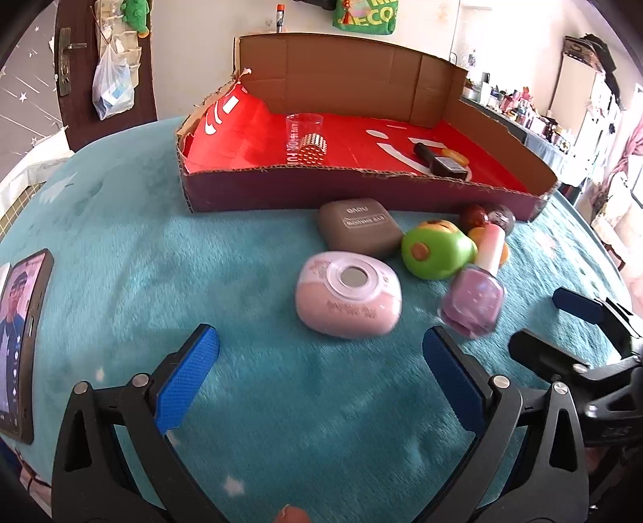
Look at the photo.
Query: Which of the image's two halves, right or left, should you print if you want the green capybara toy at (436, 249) out of the print?
Result: left
Query: If I poke the green capybara toy on its right side, will it slide toward the centre of the photo?
Result: yes
